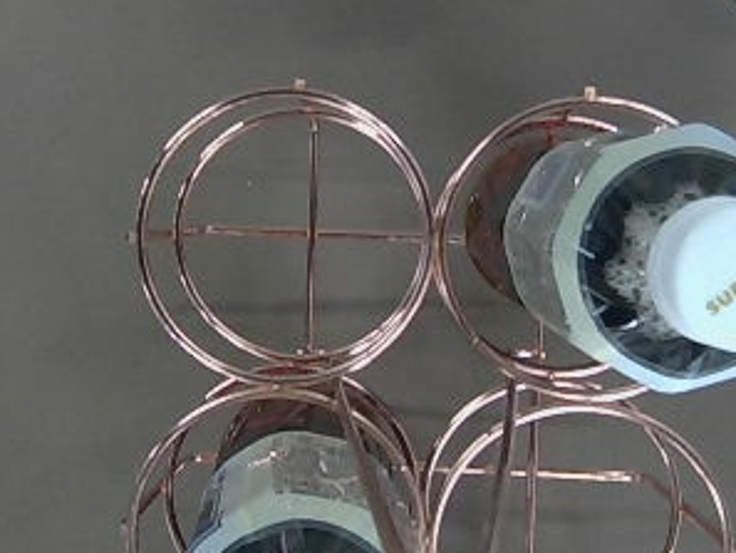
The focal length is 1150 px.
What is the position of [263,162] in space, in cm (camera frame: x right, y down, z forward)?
(-4.5, -4.9, 49.2)

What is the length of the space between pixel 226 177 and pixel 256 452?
17.1cm

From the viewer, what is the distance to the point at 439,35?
492 mm

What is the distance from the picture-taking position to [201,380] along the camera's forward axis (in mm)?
486

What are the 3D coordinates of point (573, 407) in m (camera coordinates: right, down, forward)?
(0.082, 0.052, 0.465)

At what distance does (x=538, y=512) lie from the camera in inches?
18.82

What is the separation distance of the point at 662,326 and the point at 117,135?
0.29 meters

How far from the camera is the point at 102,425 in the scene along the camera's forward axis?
0.49 meters

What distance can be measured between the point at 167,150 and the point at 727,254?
0.28 m

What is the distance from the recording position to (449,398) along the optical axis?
482mm

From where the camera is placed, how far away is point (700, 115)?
0.49m

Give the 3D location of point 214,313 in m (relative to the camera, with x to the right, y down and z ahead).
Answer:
(-0.065, 0.016, 0.487)

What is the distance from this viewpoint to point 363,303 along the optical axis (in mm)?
486

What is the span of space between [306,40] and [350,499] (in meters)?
0.24

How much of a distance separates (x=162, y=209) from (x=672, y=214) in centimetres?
28.2

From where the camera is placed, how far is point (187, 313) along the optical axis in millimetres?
488

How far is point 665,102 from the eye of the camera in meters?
0.49
